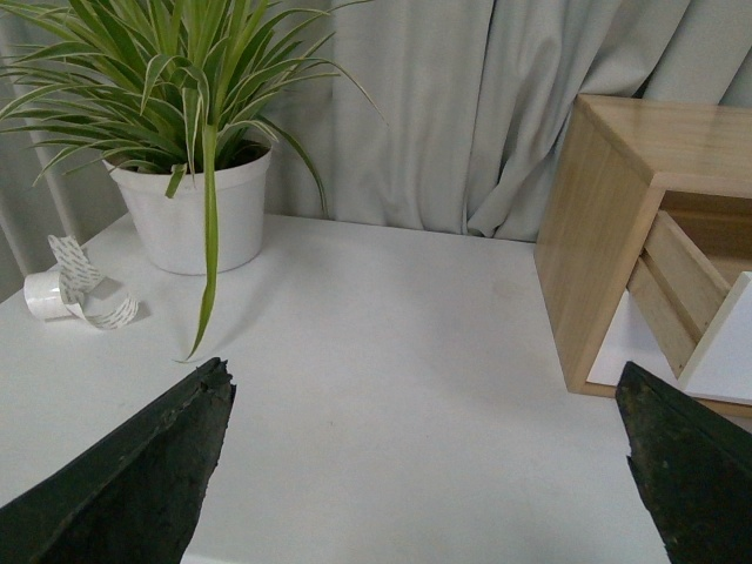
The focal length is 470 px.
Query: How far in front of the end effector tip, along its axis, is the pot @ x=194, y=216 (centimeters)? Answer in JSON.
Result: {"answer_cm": 37.3}
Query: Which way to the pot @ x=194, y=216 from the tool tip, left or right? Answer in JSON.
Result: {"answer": "left"}
